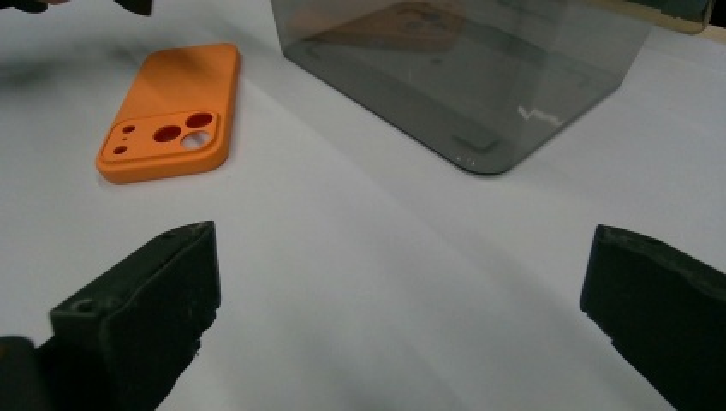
> What is the depth value of the spot at pixel (x=672, y=19), in centimeters?
31.2cm
> depth from camera for the spot at pixel (x=261, y=290)
(in centimeters)
16.7cm
> How much deeper does the spot at pixel (x=586, y=95) sit in the image than the spot at pixel (x=252, y=310), in centimeters?
6.2cm
> Could you tell me how far apart the spot at pixel (x=252, y=372) and the spot at pixel (x=586, y=95) really are, in centimeters?
23.4cm
